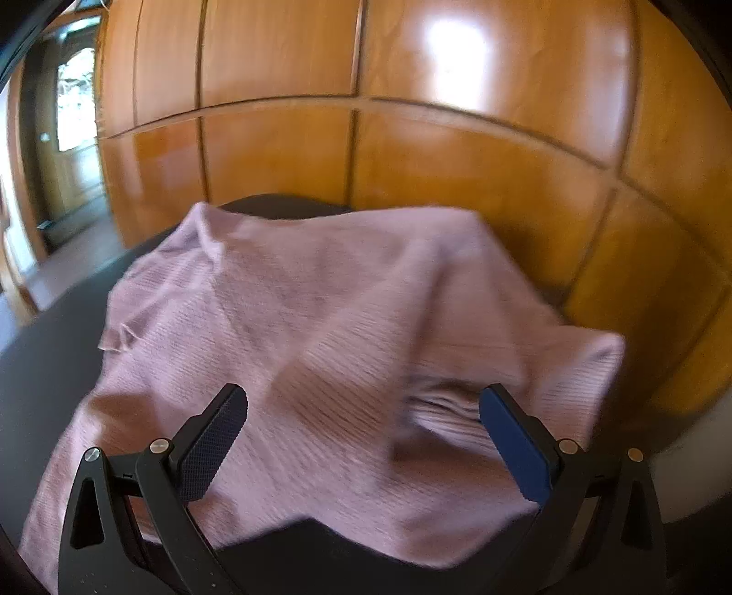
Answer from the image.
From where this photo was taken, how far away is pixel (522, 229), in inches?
13.7 inches
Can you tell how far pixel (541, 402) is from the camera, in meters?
0.148 meters
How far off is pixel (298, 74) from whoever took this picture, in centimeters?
32.9 centimeters
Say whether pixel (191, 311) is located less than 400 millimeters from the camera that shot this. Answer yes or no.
yes
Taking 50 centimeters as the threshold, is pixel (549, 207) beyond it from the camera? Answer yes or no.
no
